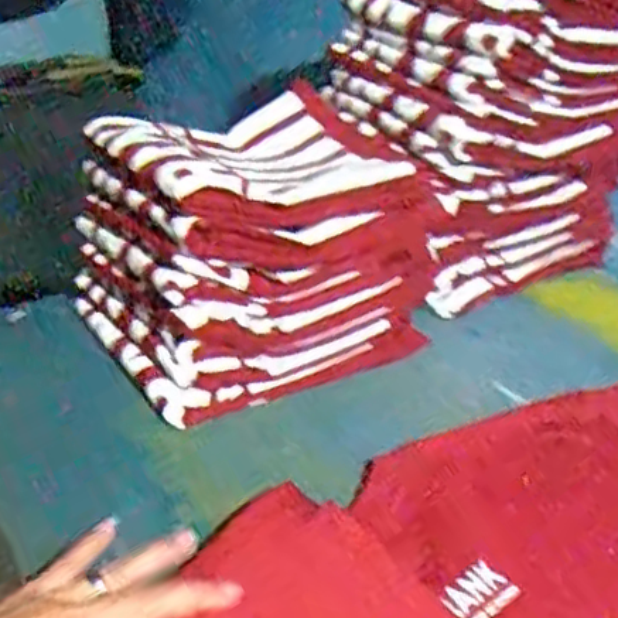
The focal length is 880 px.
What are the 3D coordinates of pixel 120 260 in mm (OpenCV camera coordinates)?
(-164, -42, 753)

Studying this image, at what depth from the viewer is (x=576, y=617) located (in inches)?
24.04

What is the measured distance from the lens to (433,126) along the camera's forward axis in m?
0.79

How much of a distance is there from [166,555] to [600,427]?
0.39 m

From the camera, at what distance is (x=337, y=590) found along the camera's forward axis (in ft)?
1.88

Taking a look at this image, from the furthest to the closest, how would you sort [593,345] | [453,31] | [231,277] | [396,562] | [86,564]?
[593,345]
[453,31]
[231,277]
[396,562]
[86,564]

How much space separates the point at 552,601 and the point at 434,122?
0.40 meters

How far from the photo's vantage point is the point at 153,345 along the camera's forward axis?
71.1cm

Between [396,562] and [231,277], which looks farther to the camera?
[231,277]

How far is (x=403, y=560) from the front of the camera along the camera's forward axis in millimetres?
609

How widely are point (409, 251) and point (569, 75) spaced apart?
0.711ft

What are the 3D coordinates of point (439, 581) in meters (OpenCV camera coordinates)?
(0.084, 0.177, 0.604)

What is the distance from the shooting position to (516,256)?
904mm

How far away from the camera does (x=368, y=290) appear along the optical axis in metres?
0.78

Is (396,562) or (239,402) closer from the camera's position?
(396,562)

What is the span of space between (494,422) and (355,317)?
0.14m

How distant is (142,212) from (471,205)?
304mm

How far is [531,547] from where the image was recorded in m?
0.64

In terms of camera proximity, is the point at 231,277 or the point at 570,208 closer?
the point at 231,277

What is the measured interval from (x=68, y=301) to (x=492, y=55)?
442 millimetres

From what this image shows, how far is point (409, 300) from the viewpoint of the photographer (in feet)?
2.67

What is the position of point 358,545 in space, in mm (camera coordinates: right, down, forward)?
(32, 154, 602)

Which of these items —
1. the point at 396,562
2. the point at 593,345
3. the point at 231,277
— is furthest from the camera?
the point at 593,345
